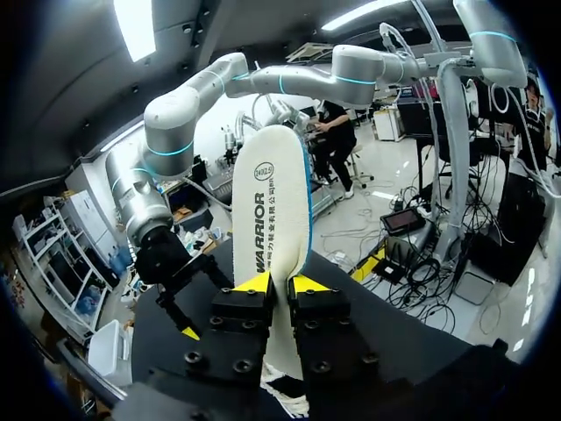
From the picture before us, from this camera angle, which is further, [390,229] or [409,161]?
[409,161]

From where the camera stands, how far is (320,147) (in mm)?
2153

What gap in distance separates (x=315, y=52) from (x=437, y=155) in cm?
481.2

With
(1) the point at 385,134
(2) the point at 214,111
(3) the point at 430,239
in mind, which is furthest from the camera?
(2) the point at 214,111

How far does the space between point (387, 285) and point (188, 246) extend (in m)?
1.33

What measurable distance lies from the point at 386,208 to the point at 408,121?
1.00 m

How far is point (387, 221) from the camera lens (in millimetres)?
1013

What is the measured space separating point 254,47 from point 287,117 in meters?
4.07

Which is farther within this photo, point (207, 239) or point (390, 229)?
point (207, 239)

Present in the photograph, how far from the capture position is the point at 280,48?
3.67m

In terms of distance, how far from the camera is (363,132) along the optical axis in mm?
4518

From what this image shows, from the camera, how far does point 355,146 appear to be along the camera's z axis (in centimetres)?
204.5

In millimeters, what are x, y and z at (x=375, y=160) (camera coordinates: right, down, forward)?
(1528, -743, 2710)

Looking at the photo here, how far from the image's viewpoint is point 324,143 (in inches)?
82.60

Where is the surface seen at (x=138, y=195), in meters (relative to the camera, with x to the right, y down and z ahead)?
(-0.241, -0.019, 0.244)

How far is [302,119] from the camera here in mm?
1583

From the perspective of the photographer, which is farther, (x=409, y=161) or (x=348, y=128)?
(x=409, y=161)

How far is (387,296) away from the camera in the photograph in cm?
85.8

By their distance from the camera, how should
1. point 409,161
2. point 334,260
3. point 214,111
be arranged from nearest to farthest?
point 334,260
point 409,161
point 214,111

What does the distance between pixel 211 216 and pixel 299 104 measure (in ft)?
13.24

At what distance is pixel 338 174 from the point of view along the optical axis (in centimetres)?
209.8

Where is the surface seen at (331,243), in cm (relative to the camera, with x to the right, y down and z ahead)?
(43.6, 32.8, 157.9)

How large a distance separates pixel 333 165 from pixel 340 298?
2148mm
